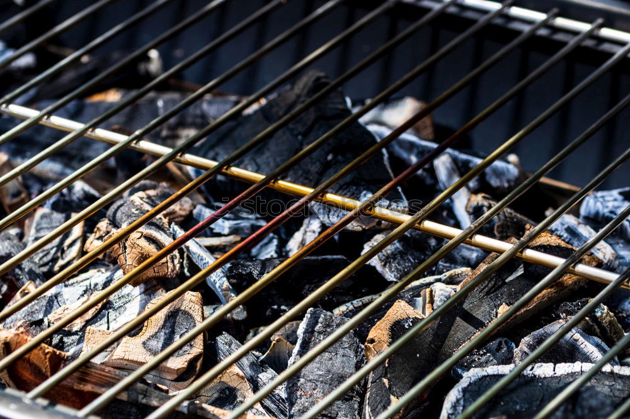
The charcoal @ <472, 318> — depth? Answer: Depth: 35.6cm.
